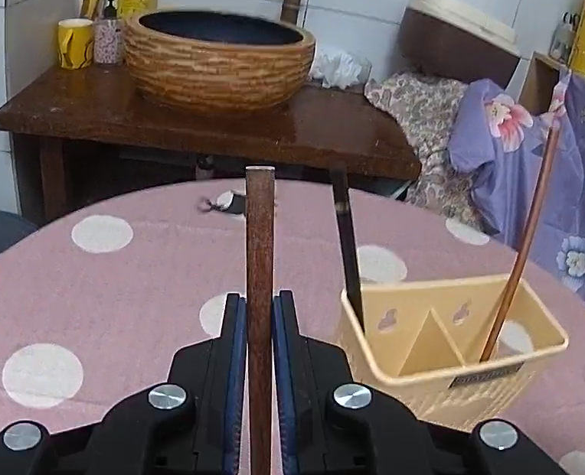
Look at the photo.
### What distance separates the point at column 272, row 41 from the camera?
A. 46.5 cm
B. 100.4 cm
B

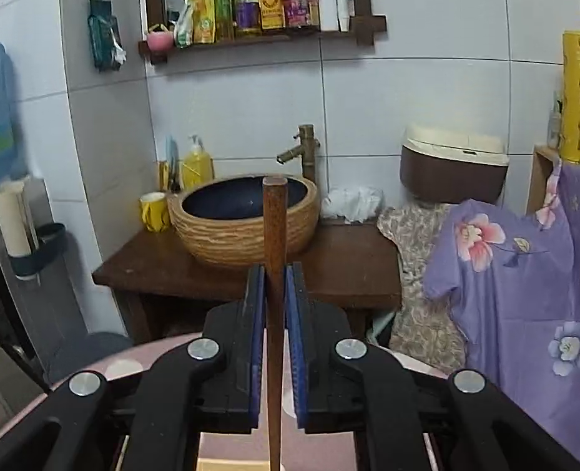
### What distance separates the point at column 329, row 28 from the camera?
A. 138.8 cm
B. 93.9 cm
B

